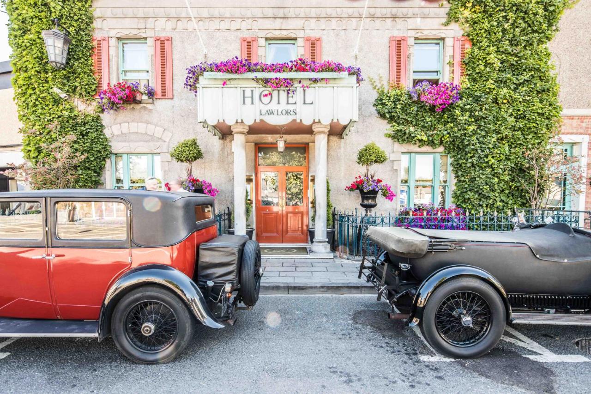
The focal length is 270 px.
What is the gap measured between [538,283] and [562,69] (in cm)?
913

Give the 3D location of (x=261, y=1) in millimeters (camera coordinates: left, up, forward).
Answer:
(1036, 5978, 8195)

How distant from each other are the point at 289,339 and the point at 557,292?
10.3ft

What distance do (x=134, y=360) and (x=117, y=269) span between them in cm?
92

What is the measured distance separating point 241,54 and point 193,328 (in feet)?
26.3

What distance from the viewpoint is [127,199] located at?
286 centimetres

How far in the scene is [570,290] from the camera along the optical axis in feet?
9.99

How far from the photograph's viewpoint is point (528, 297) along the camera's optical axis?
10.2ft

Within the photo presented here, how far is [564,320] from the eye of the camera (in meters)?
2.86

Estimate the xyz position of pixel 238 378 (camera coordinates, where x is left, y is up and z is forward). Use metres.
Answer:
(0.54, -1.70, 2.51)

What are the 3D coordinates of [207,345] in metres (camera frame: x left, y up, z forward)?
(1.01, -1.70, 3.07)

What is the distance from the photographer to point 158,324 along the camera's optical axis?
2.78 metres

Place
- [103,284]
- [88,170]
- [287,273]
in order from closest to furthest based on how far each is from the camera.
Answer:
1. [103,284]
2. [287,273]
3. [88,170]

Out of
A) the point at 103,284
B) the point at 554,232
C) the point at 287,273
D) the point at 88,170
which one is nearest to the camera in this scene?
the point at 103,284

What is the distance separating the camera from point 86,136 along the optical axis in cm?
813

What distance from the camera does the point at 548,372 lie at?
2.58 m

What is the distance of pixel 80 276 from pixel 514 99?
10626mm

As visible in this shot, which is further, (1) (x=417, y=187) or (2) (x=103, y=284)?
(1) (x=417, y=187)

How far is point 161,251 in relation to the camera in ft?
9.30

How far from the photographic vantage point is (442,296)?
2.83m

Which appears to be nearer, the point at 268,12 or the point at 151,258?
the point at 151,258

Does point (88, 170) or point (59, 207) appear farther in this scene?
point (88, 170)

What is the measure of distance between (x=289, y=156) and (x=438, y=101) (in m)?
4.73
